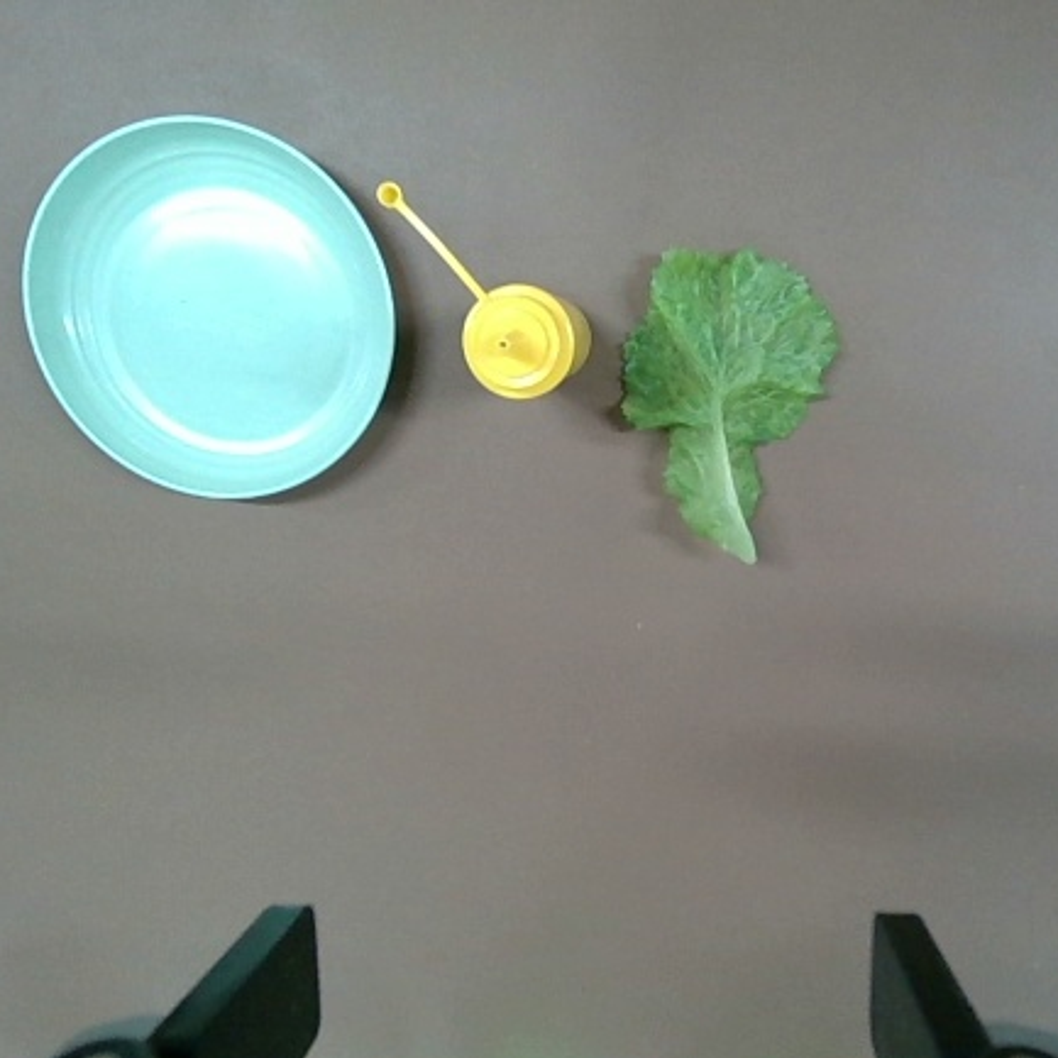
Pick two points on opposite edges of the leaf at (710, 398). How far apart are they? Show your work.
Physical span ≈ 14.1 cm
Edge pixels: (672, 495), (767, 259)
Span in pixels = √((767 − 672)² + (495 − 259)²) = 254 px
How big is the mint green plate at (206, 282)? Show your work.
Physical span ≈ 19.5 cm
Edge pixels: (84, 431), (331, 184)
Span in pixels = √((331 − 84)² + (431 − 184)²) = 349 px
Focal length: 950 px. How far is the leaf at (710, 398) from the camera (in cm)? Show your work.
Distance from the camera = focal length × physical span ÷ span in pixels = 950 × 14.1 ÷ 254 = 52.7 cm
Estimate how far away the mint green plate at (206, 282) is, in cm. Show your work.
Distance from the camera = focal length × physical span ÷ span in pixels = 950 × 19.5 ÷ 349 = 53.1 cm
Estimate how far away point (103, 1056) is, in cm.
10.8
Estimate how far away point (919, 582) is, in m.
0.577
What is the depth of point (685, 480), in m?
0.536
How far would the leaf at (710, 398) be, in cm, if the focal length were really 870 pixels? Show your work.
Distance from the camera = focal length × physical span ÷ span in pixels = 870 × 14.1 ÷ 254 = 48.3 cm
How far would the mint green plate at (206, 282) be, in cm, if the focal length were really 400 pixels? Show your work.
Distance from the camera = focal length × physical span ÷ span in pixels = 400 × 19.5 ÷ 349 = 22.3 cm
